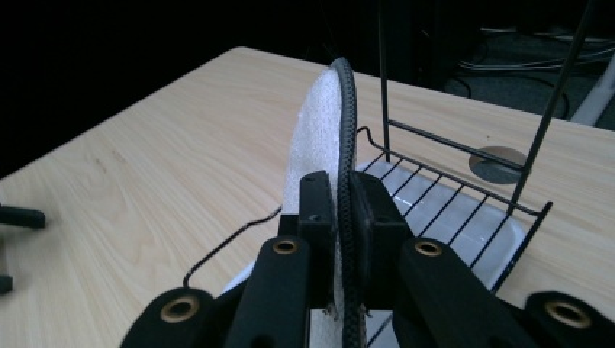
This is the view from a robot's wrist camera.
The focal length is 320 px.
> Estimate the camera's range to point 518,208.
Looks like 21 cm.
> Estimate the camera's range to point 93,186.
Looks like 40 cm.
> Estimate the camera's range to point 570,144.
Looks like 27 cm.
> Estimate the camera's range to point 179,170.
Looks like 38 cm.
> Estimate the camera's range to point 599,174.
Looks like 25 cm.
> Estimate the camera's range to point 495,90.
Looks like 126 cm.
